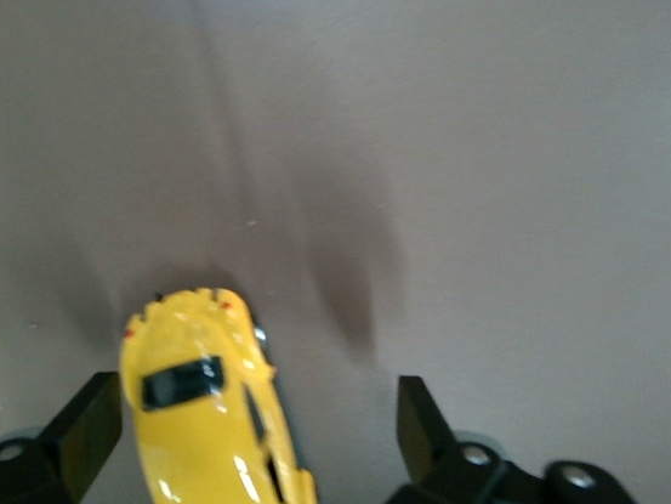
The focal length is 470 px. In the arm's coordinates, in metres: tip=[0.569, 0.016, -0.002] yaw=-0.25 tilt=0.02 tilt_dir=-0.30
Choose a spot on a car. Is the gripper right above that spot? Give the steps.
Car: pixel (208, 401)
Spot straight below the gripper: (263, 385)
Gap right in the image ≈ -0.014 m
Gap up in the image ≈ 0.010 m, after correcting for the viewing angle (in raw pixels, the point is below the landing spot)
Image right, in the arm's axes = (cos(yaw), sin(yaw)) = (cos(-0.25), sin(-0.25)) = (0.969, -0.247)
Image up, in the arm's axes = (-sin(yaw), cos(yaw)) = (0.247, 0.969)
Move = gap right × image right + gap up × image up = -0.014 × (0.969, -0.247) + 0.010 × (0.247, 0.969) = (-0.011, 0.013) m
Target = tip + move = (0.569, 0.016) + (-0.011, 0.013) = (0.558, 0.029) m
Length of the move = √((-0.011)² + 0.013²) = 0.017 m
Lined up (within 0.02 m)? 0.017 < 0.02, so yes
